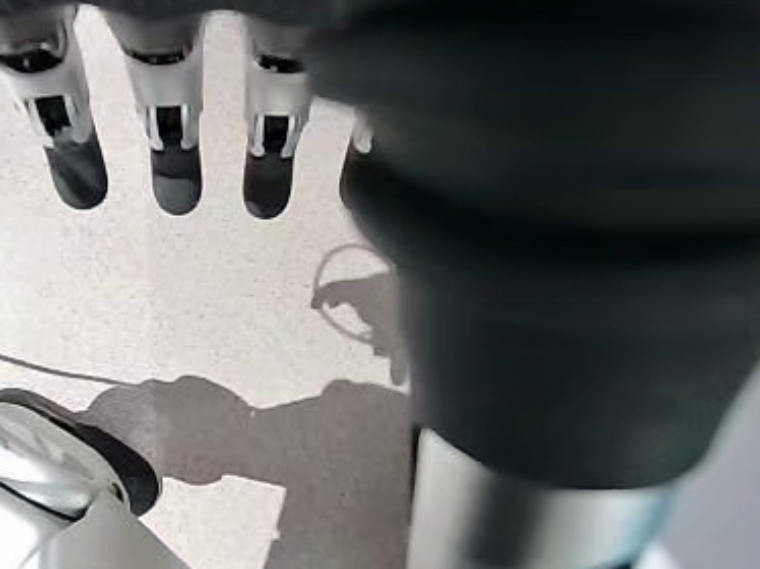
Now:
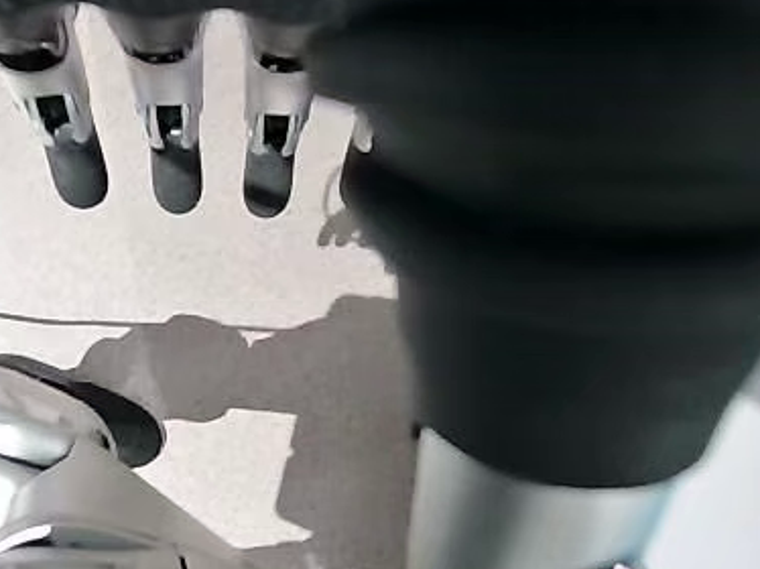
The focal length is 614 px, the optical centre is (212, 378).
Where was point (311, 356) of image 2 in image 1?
[312, 428]
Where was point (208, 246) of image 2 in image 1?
[225, 309]
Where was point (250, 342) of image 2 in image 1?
[253, 410]
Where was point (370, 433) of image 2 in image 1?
[362, 511]
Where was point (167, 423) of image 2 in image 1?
[165, 479]
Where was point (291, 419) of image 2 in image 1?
[282, 491]
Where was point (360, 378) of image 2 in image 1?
[357, 455]
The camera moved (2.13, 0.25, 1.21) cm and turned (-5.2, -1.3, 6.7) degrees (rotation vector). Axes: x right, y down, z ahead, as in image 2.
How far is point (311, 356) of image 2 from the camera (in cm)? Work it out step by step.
Same point in image 1: (312, 428)
Lens distortion: small
With the camera's turn undone = (312, 428) rotated by (5.2, 1.3, -6.7) degrees = (328, 360)
Disparity in x = 328 − 311 = 17 px
Pixels from centre = 328 − 212 = 116 px
Depth = (focal length × move right − pixels from centre × move ahead) / disparity = (614 × 2.13 − 116 × 1.21) / 17 = (1307.82 − 140.36) / 17 = 1167.46 / 17 = 68.7 cm
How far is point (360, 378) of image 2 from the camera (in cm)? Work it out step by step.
Same point in image 1: (357, 455)
Lens distortion: small
With the camera's turn undone = (357, 455) rotated by (5.2, 1.3, -6.7) degrees = (376, 381)
Disparity in x = 376 − 360 = 16 px
Pixels from centre = 376 − 212 = 164 px
Depth = (focal length × move right − pixels from centre × move ahead) / disparity = (614 × 2.13 − 164 × 1.21) / 16 = (1307.82 − 198.44) / 16 = 1109.38 / 16 = 69.3 cm
